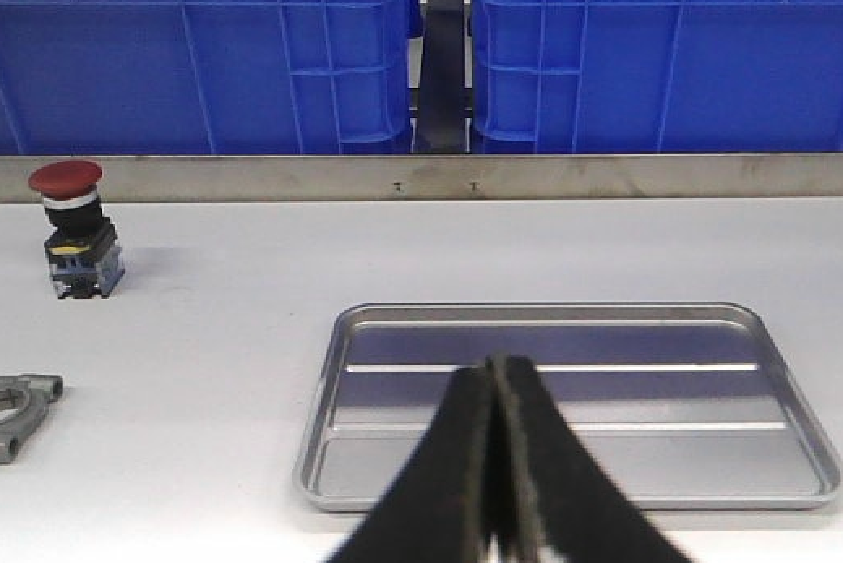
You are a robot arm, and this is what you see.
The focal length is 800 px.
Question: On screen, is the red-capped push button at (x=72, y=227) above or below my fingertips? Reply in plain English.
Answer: The red-capped push button at (x=72, y=227) appears above the fingertips in the photo.

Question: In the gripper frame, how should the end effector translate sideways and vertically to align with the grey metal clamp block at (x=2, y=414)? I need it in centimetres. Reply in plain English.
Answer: To center the grey metal clamp block at (x=2, y=414) on the tool axis, the gripper moves 23.3 cm left and 15.8 cm down.

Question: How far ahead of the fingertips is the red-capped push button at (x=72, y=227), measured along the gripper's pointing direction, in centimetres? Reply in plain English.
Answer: Depth-wise, along the approach, the red-capped push button at (x=72, y=227) lies in front of the fingers by 33.0 cm.

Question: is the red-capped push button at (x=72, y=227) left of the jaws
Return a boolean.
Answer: true

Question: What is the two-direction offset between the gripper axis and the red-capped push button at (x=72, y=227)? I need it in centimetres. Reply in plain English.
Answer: In the gripper's frame, pointing the fingers straight at the red-capped push button at (x=72, y=227) calls for a shift of 24.1 cm left and 10.5 cm down.

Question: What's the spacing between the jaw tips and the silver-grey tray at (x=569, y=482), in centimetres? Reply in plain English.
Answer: The distance from the fingertips to the silver-grey tray at (x=569, y=482) is 3.6 cm.

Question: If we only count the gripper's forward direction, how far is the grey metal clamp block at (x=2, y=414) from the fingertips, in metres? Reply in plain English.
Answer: The grey metal clamp block at (x=2, y=414) lies ahead of the gripper tips, along the gripper axis, by 0.226 m.

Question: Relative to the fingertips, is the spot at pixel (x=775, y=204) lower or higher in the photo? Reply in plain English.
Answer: The spot at pixel (x=775, y=204) is higher in the photo.

